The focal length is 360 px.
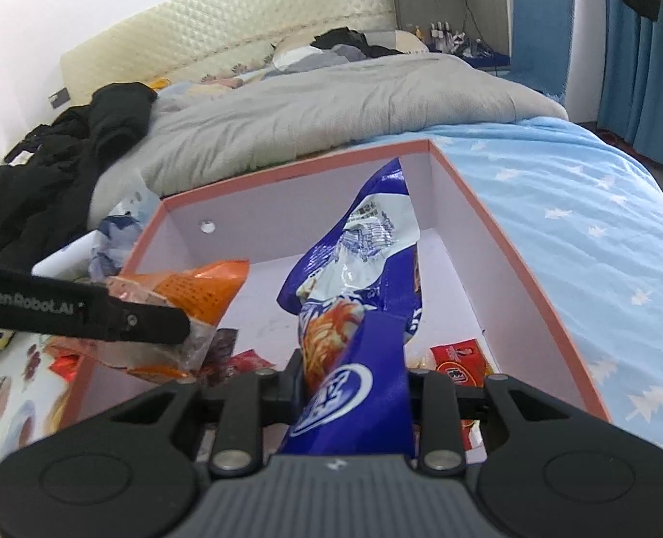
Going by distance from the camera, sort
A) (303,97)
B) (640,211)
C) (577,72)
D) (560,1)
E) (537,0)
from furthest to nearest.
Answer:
(577,72) > (537,0) > (560,1) > (303,97) > (640,211)

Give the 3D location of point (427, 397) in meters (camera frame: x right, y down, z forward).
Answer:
(0.024, 0.032, 0.082)

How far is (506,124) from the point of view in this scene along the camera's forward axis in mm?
597

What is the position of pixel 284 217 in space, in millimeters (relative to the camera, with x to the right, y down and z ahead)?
(-54, -58, 405)

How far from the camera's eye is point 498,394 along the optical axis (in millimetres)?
78

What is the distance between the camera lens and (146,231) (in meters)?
0.332

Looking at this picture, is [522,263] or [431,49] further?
[431,49]

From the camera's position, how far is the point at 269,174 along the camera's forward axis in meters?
0.371

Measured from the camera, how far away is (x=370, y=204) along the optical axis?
16.0 cm

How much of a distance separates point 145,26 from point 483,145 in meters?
1.777

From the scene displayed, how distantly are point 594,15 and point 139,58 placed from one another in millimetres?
2463

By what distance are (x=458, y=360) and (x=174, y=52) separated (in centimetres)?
190.8

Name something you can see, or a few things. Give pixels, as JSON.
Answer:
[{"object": "blue bag", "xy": [357, 310]}]

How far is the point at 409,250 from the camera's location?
0.142m

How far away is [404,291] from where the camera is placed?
0.438ft

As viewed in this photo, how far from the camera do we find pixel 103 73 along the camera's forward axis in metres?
1.432

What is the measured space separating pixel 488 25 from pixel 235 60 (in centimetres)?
129.6

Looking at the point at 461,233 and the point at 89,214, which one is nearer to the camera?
the point at 461,233
